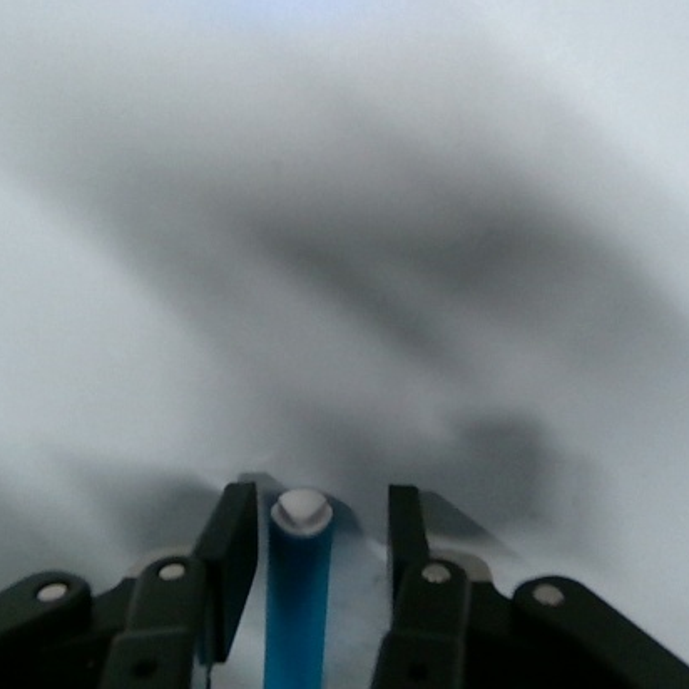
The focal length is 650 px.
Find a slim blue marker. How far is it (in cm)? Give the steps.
Position in the image: (300, 597)
Opposite edges: (267, 587), (328, 589)
Span in pixels = √((328 − 267)² + (589 − 587)²) = 61 px
Real span ≈ 1.5 cm
Depth = focal length × real span ÷ span in pixels = 650 × 1.5 ÷ 61 = 16.0 cm
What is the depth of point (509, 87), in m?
0.139
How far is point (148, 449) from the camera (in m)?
0.166
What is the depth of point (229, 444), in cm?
16.3
